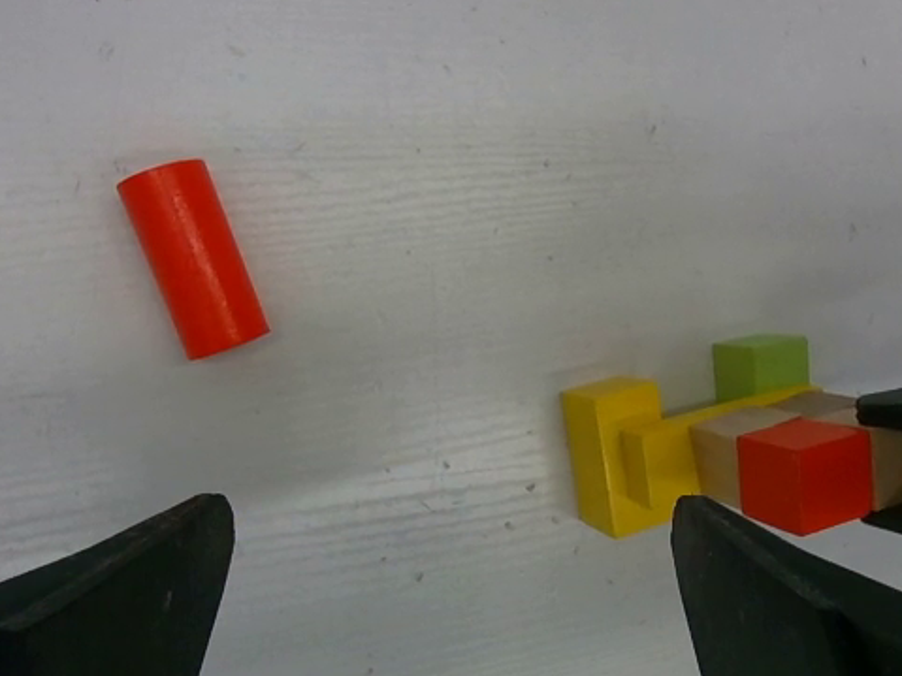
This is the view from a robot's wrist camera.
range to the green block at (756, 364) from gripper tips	16.3cm.
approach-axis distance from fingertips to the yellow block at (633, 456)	7.3cm.
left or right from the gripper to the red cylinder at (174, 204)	Left.
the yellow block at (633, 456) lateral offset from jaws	5.8cm right.
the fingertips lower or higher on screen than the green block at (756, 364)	Lower.
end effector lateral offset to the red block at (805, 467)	9.7cm right.
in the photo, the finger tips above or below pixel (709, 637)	Above.
